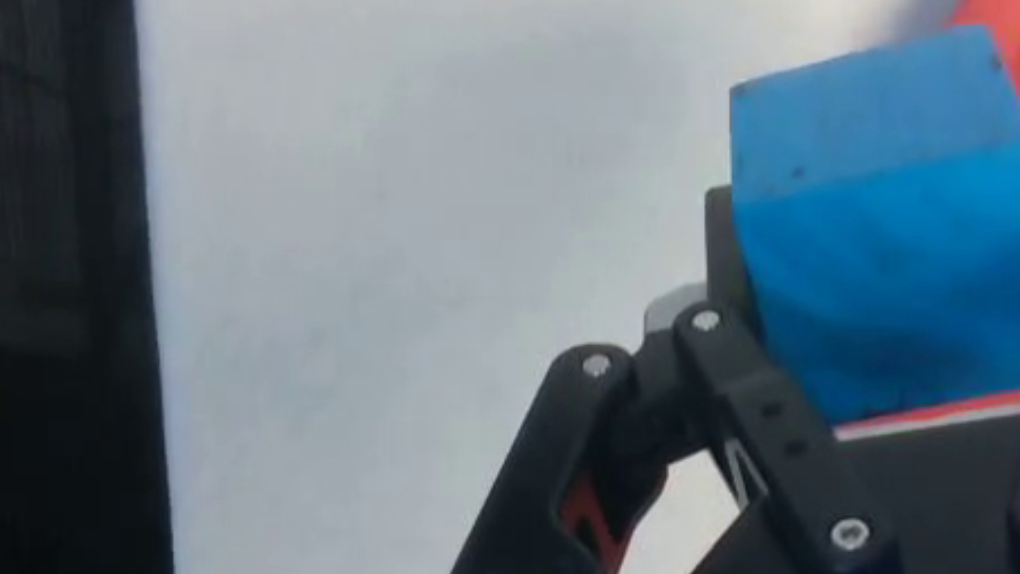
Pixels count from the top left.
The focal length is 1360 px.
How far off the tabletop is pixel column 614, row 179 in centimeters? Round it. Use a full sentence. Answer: Relative to the tabletop, the height of pixel column 614, row 179 is 0 centimeters.
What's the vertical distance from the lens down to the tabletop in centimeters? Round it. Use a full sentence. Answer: The camera is 35 centimeters above the tabletop.
